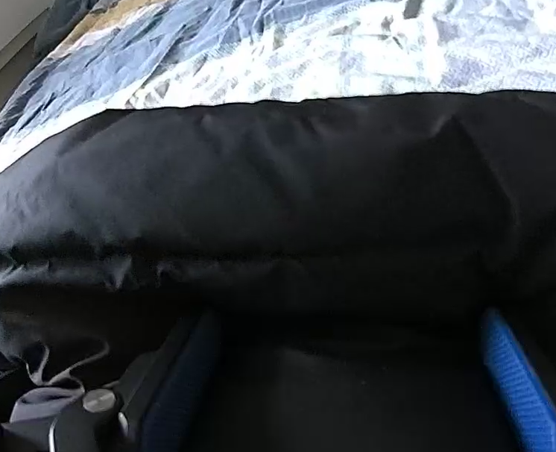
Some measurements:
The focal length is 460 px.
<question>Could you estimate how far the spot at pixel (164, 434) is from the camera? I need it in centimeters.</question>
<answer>8.4 centimeters.</answer>
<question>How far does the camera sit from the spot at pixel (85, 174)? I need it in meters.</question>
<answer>0.119 meters.</answer>
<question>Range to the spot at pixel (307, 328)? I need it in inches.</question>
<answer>4.5 inches.</answer>
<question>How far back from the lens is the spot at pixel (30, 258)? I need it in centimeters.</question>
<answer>11.6 centimeters.</answer>
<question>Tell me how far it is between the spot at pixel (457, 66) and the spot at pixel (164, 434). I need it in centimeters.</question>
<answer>34.9 centimeters.</answer>
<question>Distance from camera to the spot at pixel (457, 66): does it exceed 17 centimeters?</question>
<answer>Yes.</answer>
